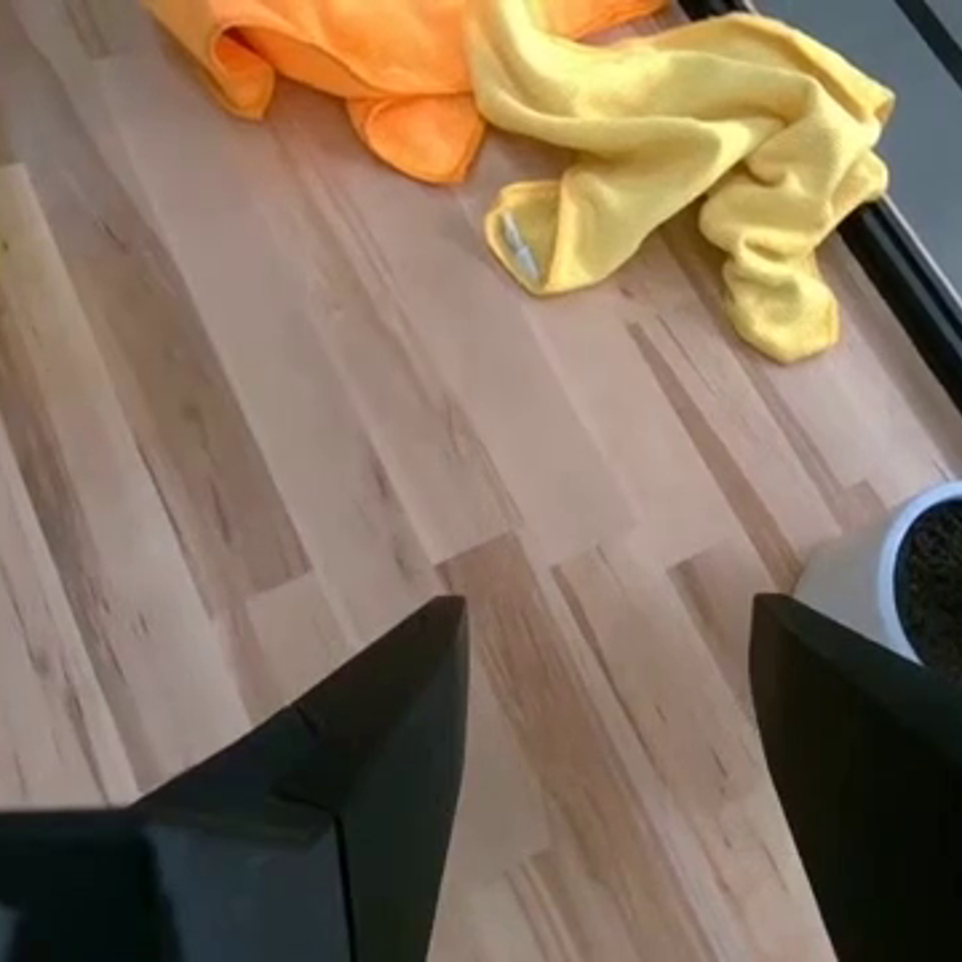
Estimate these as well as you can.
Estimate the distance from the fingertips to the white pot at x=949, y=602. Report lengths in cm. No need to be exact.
approximately 26 cm
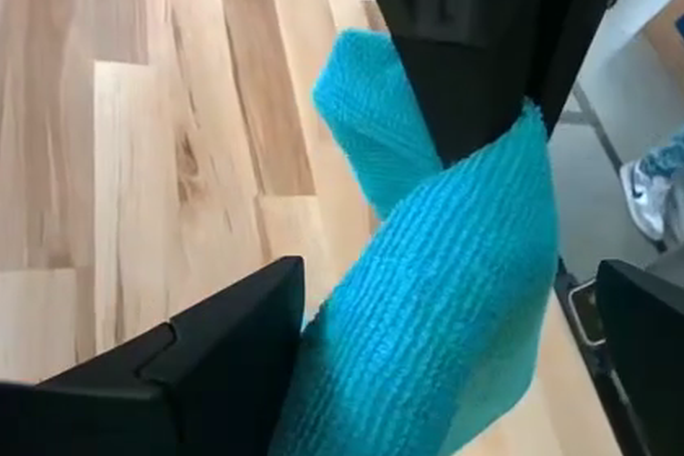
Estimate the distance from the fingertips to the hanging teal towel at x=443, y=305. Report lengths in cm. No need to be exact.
approximately 3 cm
